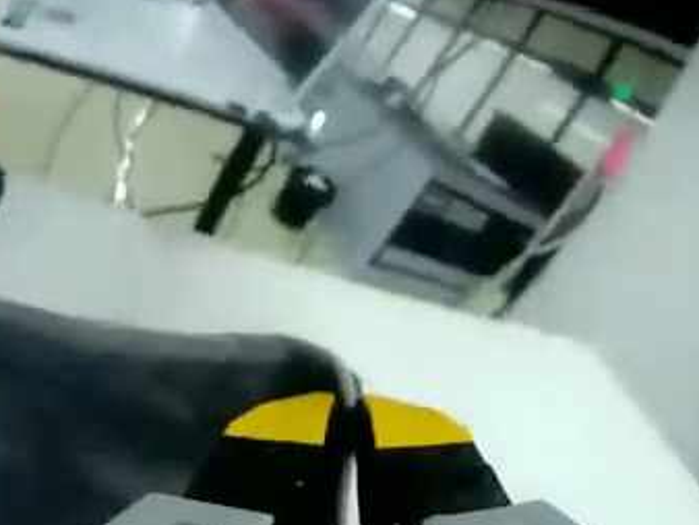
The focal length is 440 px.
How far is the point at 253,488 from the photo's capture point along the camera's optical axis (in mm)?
68

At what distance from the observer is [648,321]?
79.39 inches

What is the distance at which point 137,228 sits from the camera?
32.3cm

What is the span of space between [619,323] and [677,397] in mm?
584

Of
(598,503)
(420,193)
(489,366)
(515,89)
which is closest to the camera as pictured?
(598,503)

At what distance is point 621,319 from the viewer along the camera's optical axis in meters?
2.12

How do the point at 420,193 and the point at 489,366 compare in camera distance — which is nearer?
the point at 489,366

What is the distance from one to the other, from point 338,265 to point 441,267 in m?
0.56

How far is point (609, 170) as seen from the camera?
214.5 cm

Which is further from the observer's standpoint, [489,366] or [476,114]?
[476,114]

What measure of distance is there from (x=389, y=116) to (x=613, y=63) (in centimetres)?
222.0

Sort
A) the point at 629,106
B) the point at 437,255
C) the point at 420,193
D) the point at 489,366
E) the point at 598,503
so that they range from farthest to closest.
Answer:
1. the point at 629,106
2. the point at 437,255
3. the point at 420,193
4. the point at 489,366
5. the point at 598,503

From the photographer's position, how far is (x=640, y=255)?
6.785ft

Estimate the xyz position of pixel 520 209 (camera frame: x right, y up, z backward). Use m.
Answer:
(0.912, 0.260, -2.208)

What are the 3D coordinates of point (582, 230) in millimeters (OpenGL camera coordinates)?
(1360, 145, -2309)

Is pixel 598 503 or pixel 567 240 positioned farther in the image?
pixel 567 240

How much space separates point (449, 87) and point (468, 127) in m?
0.48

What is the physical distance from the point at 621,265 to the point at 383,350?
228.9cm

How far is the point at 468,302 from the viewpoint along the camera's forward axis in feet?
8.63

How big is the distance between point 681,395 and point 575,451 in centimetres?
212.8

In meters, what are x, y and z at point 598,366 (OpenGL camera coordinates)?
(0.500, -0.229, -0.771)

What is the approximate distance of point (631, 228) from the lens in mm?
2103

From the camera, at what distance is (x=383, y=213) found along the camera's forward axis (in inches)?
82.31
